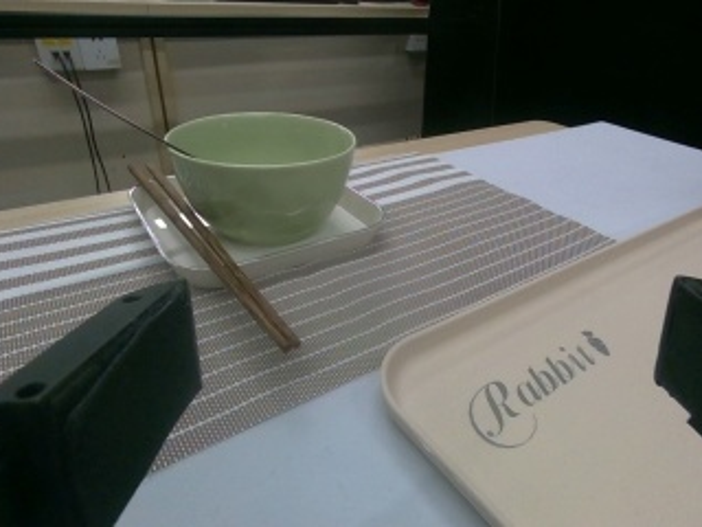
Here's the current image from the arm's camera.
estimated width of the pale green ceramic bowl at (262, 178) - 10 cm.
